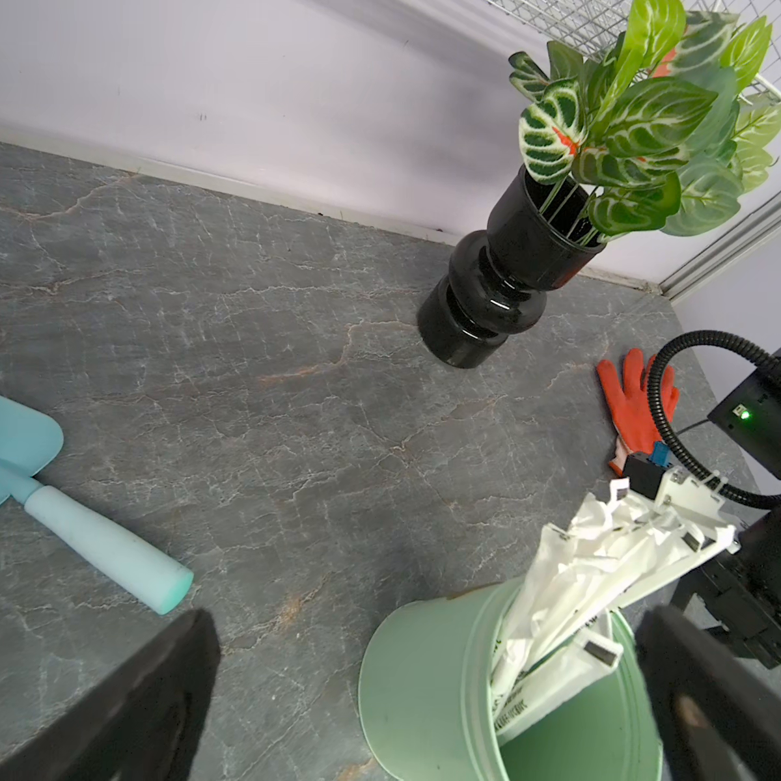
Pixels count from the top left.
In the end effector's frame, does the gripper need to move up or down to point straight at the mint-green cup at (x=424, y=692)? down
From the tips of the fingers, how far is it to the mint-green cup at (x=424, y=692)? 16.3 centimetres
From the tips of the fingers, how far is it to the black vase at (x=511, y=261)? 30.4 centimetres
